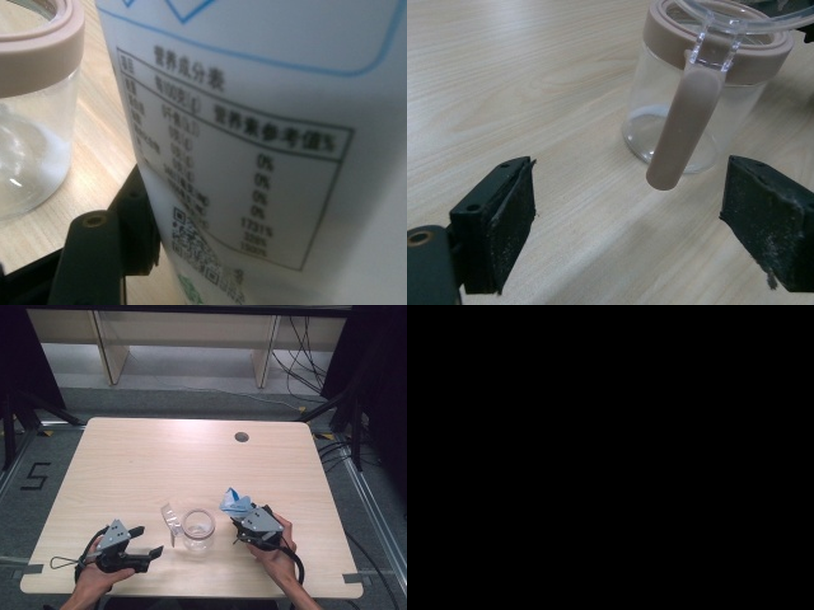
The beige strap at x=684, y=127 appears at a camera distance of 5 inches.
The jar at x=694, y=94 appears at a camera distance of 5 inches.
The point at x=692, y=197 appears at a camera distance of 7 inches.
